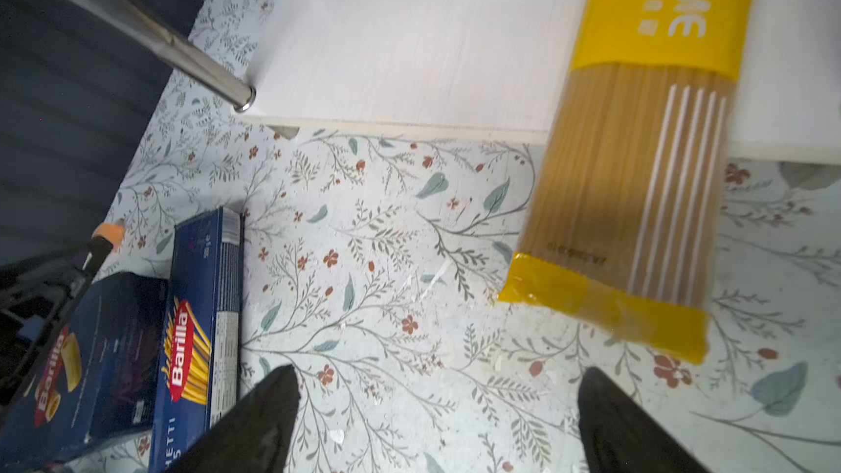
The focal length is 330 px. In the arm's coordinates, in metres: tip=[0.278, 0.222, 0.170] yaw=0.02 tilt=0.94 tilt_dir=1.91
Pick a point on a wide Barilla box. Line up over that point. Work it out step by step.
Wide Barilla box: at (100, 358)
Going straight down, the gripper lands at: (522, 363)
Gap right in the picture: about -0.367 m
Gap up in the picture: about 0.003 m
Picture right, in the arm's axes = (cos(yaw), sin(yaw)) = (cos(0.02), sin(0.02)) = (1.000, 0.020)
Picture up, in the arm's axes = (-sin(yaw), cos(yaw)) = (-0.020, 1.000)
Move = gap right * picture right + gap up * picture up = -0.367 * (1.000, 0.020) + 0.003 * (-0.020, 1.000) = (-0.367, -0.004) m
New position = tip + move = (0.278, 0.222) + (-0.367, -0.004) = (-0.089, 0.218) m
Distance to move = sqrt((-0.367)^2 + (-0.004)^2) = 0.367 m
Lined up before moving (within 0.02 m)? 0.367 >= 0.02, so no
